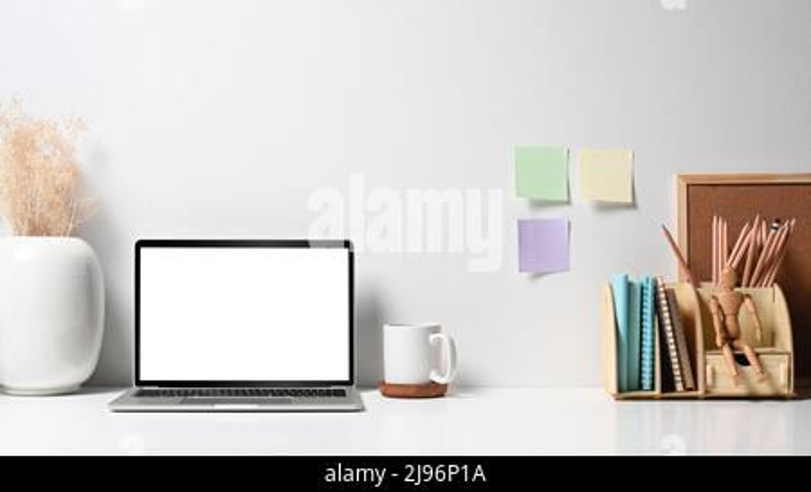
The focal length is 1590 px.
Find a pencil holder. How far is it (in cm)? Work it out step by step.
Position in the image: (710, 352)
Endpoints: (602, 350), (792, 346)
Apparent size = sqrt((792 - 602)^2 + (350 - 346)^2) = 190 px
True size: about 25.3 cm
Distance from the camera = focal length * true size / apparent size = 1590 * 25.3 / 190 = 211.7 cm
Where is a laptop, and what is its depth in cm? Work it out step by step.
Position in the image: (244, 327)
Endpoints: (136, 328), (354, 325)
Apparent size = sqrt((354 - 136)^2 + (328 - 325)^2) = 218 px
True size: about 29.8 cm
Distance from the camera = focal length * true size / apparent size = 1590 * 29.8 / 218 = 217.3 cm
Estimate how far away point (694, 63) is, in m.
2.263
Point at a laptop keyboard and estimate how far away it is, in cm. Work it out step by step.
Position in the image: (242, 391)
Endpoints: (136, 393), (345, 391)
Apparent size = sqrt((345 - 136)^2 + (393 - 391)^2) = 209 px
True size: about 28.0 cm
Distance from the camera = focal length * true size / apparent size = 1590 * 28.0 / 209 = 213.0 cm
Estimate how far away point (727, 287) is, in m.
2.140
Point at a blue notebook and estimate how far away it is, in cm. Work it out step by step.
Position in the image: (622, 328)
Endpoints: (620, 274), (622, 390)
Apparent size = sqrt((622 - 620)^2 + (390 - 274)^2) = 116 px
True size: about 15.6 cm
Distance from the camera = focal length * true size / apparent size = 1590 * 15.6 / 116 = 213.8 cm
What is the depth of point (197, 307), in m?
2.161
